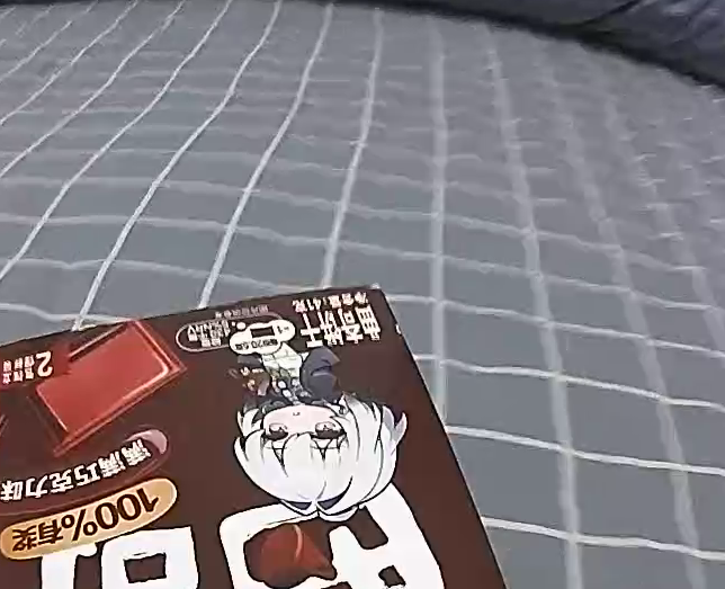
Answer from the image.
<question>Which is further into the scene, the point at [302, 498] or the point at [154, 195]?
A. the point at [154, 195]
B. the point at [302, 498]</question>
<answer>A</answer>
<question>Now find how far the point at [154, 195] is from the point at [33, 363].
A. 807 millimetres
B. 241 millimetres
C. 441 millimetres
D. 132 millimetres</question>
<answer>B</answer>
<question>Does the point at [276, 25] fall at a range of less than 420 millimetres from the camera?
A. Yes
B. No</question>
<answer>B</answer>
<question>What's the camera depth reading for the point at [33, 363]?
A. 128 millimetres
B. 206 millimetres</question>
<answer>A</answer>
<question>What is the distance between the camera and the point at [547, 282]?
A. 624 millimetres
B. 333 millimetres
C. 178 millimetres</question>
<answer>B</answer>
